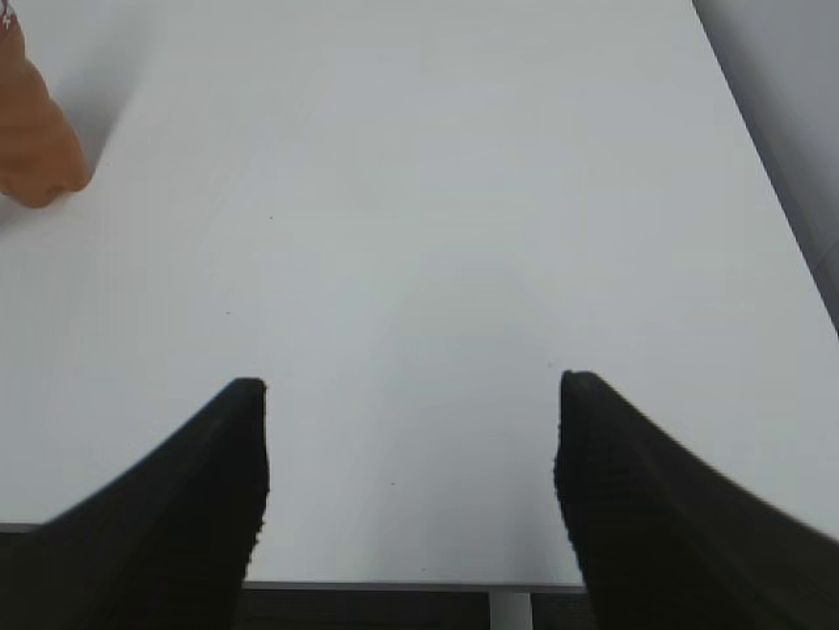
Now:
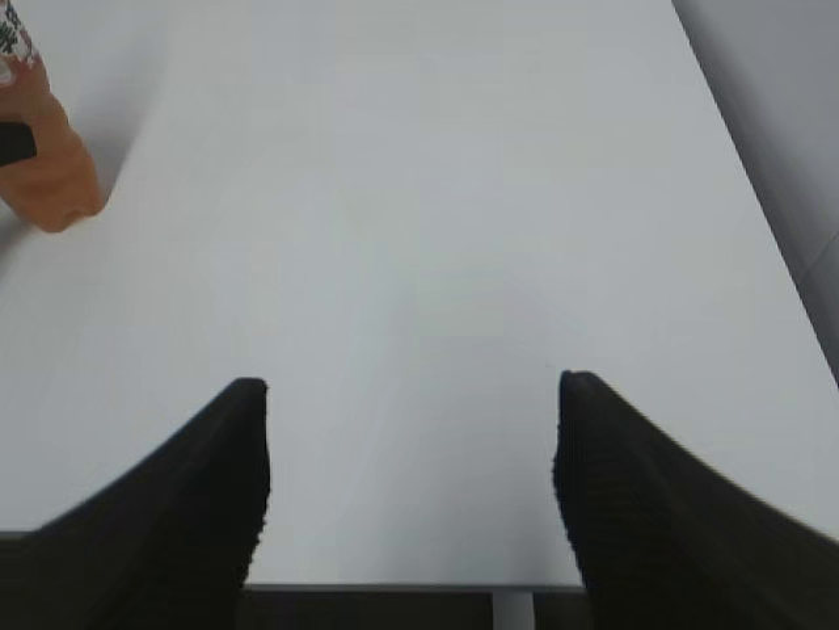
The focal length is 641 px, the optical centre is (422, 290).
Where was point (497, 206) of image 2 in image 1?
[501, 188]
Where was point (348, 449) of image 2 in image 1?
[342, 439]
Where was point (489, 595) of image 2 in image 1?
[486, 594]
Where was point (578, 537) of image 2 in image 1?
on the gripper
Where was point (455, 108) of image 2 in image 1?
[458, 86]
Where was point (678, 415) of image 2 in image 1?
[690, 407]
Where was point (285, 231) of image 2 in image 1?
[278, 211]
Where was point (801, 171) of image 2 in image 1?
[817, 155]
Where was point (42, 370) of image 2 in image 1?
[20, 353]
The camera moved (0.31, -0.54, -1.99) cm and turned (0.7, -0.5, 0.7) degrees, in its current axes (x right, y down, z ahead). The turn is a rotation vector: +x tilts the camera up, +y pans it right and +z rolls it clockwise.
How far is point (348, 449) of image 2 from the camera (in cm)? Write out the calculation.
Same point in image 1: (342, 439)
Lens distortion: small
With the camera's turn undone = (342, 439) rotated by (-0.7, 0.5, -0.7) degrees = (349, 448)
Parallax in x = 349 - 348 = 1 px, too small to triangulate
Estimated depth ≈ 35.9 cm
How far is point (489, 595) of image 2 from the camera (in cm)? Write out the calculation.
Same point in image 1: (486, 594)
Lens distortion: small
With the camera's turn undone = (486, 594) rotated by (-0.7, 0.5, -0.7) degrees = (496, 603)
Parallax in y = 603 - 595 = 8 px, too small to triangulate
Estimated depth ≈ 32.9 cm
